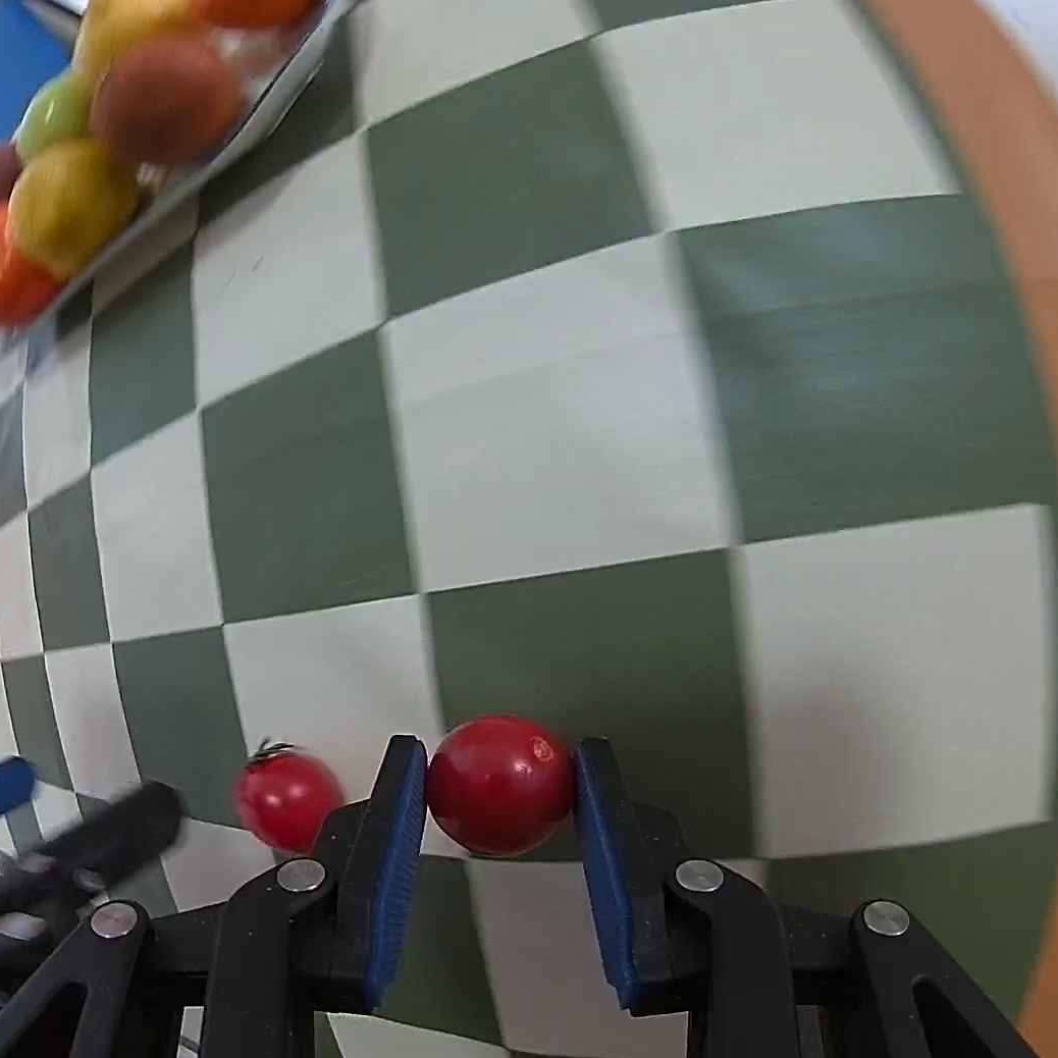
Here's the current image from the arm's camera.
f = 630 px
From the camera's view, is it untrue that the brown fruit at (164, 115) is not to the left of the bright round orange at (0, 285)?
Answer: no
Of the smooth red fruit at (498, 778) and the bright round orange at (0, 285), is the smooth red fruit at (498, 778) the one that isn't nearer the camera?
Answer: no
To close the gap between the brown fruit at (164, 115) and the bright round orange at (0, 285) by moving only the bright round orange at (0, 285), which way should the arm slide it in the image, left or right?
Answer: right
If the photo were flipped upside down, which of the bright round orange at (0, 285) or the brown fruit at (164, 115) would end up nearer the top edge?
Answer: the bright round orange
